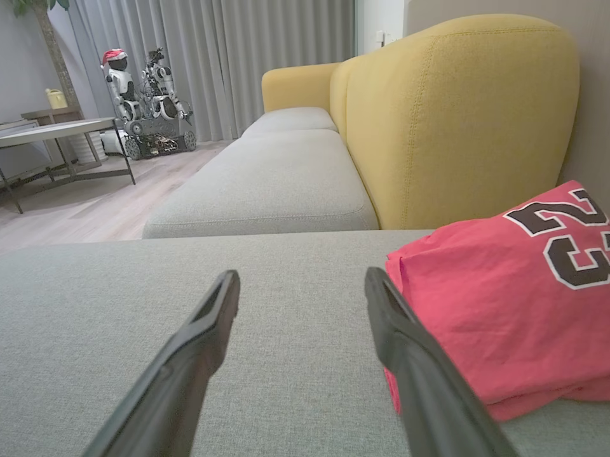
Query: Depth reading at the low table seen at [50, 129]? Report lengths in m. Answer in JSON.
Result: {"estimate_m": 1.90}
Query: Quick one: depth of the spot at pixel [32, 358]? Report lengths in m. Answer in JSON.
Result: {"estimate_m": 0.29}
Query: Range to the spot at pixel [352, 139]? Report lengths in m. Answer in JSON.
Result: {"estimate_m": 1.28}
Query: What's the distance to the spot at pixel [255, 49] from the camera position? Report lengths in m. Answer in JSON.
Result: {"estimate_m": 3.49}
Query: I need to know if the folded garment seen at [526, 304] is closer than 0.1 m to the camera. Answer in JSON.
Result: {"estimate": false}
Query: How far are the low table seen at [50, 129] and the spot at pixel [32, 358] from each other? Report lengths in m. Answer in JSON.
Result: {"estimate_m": 2.19}
